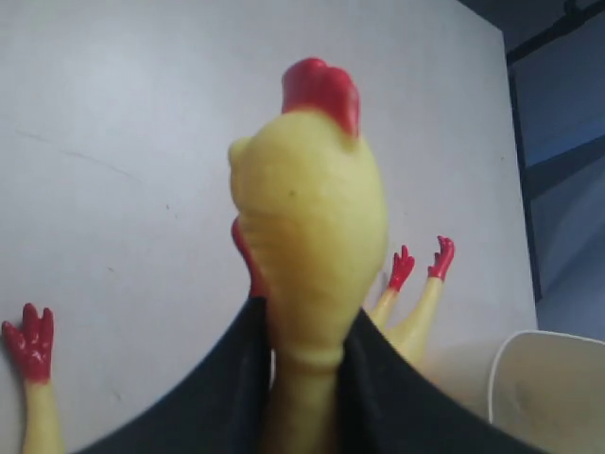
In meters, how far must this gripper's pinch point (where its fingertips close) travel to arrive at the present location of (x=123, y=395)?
0.241

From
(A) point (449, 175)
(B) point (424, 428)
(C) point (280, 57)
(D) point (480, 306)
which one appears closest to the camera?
(B) point (424, 428)

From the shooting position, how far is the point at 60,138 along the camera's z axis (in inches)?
13.33

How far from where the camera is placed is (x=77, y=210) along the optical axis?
12.97 inches

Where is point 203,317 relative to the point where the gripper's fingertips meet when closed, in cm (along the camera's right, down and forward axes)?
(-7.3, 5.2, 23.3)

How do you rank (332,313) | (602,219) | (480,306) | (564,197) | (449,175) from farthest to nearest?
(564,197)
(602,219)
(449,175)
(480,306)
(332,313)

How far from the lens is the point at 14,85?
332 millimetres

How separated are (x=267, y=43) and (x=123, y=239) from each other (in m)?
0.255

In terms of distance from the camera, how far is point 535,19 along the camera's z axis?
2.897 ft

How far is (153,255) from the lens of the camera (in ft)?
1.141

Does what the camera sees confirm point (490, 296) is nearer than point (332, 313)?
No

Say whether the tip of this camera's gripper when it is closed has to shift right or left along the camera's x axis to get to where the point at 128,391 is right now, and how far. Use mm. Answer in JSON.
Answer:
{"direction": "left", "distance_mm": 114}

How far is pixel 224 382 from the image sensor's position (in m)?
0.078

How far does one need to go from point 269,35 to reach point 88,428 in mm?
383

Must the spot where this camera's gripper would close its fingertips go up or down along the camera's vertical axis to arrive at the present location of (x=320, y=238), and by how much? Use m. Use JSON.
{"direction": "up", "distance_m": 0.026}

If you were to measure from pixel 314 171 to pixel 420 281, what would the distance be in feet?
1.383

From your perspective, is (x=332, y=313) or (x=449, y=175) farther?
(x=449, y=175)

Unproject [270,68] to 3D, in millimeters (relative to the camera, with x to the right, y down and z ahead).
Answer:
(-30, -140, 471)

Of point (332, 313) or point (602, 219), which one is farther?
point (602, 219)

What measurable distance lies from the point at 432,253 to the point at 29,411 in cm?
39.0

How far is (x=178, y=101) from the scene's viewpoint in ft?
1.316

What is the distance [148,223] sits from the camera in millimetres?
353

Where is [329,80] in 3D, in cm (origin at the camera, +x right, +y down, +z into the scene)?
(0.6, -2.6, 9.6)

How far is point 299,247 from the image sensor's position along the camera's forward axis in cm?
8.8

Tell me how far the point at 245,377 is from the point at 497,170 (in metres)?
0.620

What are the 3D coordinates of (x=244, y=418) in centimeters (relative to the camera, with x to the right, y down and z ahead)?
(-0.9, 3.2, 7.1)

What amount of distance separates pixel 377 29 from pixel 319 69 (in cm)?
53.5
